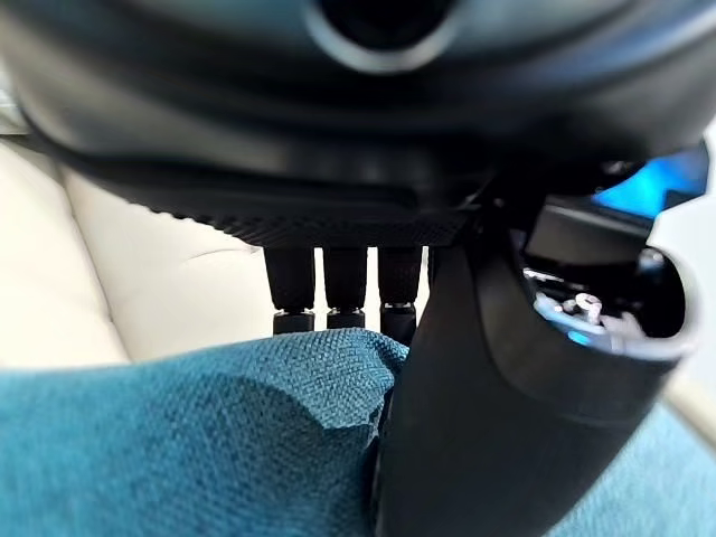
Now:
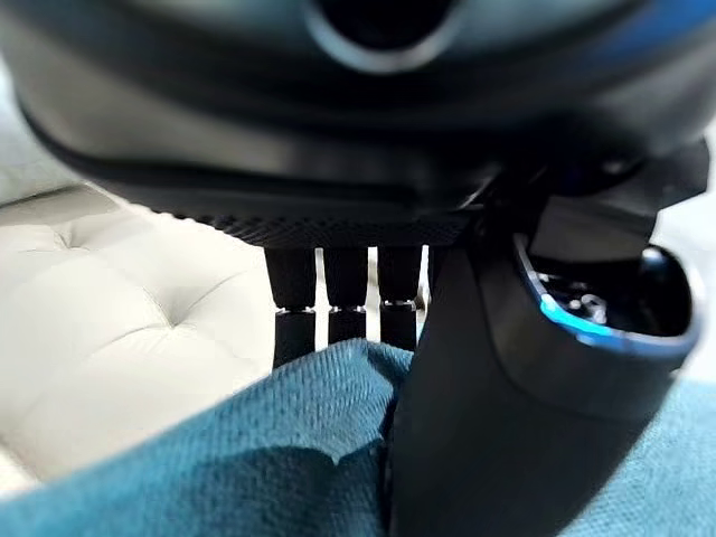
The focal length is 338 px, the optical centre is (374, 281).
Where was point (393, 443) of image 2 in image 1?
on the gripper
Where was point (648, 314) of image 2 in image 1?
on the gripper
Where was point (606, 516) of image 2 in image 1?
out of view
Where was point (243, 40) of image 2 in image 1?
on the gripper
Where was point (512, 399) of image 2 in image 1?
on the gripper
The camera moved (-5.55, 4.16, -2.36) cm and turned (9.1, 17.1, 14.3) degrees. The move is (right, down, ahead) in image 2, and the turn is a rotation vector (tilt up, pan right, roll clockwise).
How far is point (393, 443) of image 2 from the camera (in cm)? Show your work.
Match in image 1: it moves with the camera, so can't triangulate
Depth by eye ≈ 8.1 cm
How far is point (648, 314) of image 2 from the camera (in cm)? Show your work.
Match in image 1: it moves with the camera, so can't triangulate
Depth by eye ≈ 6.3 cm
